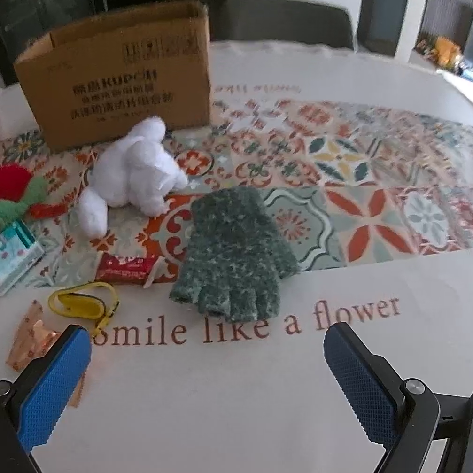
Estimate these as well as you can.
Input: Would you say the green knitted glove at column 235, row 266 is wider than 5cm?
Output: yes
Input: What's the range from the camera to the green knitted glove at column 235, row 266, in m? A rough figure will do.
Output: Maybe 0.22m.
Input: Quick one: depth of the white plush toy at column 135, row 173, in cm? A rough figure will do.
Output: 26cm.
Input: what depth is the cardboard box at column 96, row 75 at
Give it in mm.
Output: 275mm, roughly.
